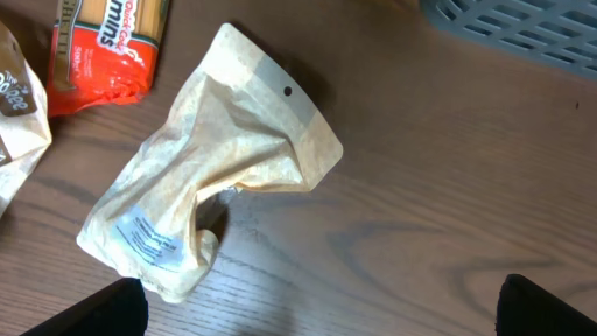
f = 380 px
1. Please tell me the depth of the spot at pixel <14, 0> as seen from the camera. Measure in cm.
32.1 cm.
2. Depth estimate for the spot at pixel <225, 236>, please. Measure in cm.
33.4 cm.
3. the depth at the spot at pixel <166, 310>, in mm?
333 mm.
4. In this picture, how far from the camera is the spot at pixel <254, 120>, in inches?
12.0 in.
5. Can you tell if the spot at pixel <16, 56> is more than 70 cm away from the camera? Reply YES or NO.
NO.
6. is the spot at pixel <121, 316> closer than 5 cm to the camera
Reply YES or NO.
NO.
